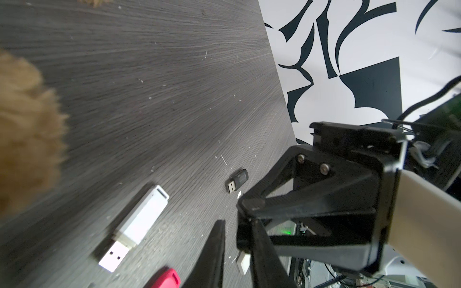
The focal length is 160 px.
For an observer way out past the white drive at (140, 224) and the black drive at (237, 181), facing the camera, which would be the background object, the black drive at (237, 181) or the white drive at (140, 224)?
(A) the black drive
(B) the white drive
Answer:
(B) the white drive
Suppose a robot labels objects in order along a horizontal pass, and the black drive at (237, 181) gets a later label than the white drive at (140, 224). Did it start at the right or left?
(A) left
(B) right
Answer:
(A) left
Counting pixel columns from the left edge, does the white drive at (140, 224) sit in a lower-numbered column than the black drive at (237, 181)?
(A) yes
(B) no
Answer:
(A) yes
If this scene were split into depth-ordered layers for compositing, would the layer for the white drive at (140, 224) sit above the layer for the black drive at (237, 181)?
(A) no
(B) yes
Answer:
(B) yes
